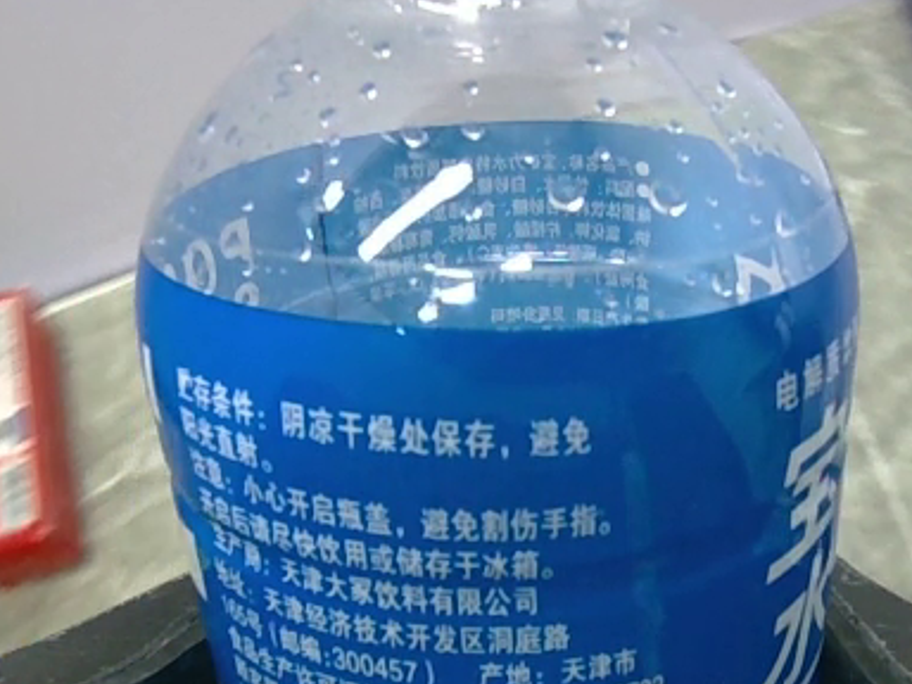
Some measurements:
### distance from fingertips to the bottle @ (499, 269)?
0.089m

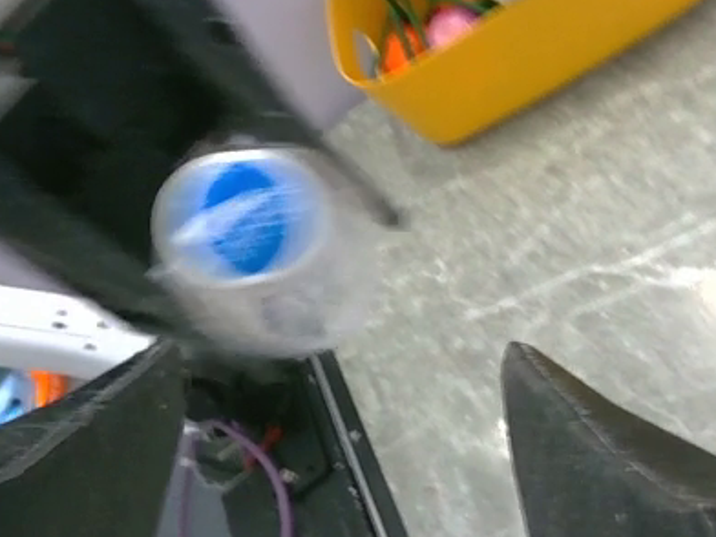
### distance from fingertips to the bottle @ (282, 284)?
0.077m

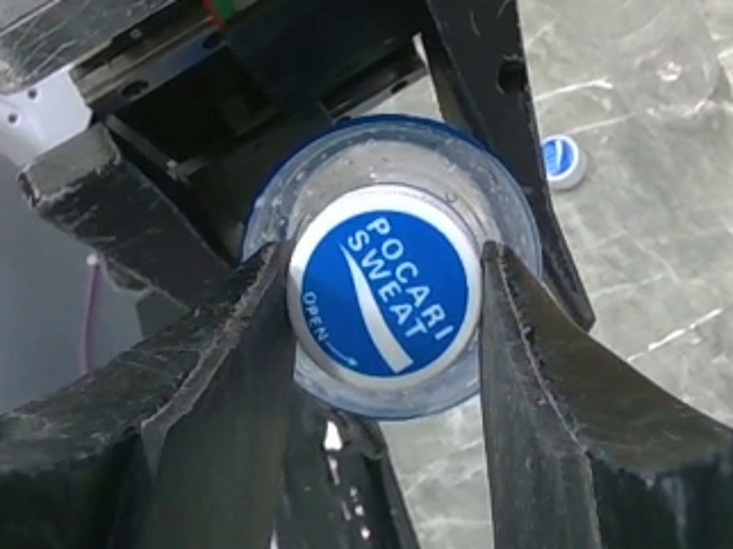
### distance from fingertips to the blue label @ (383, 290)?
0.018m

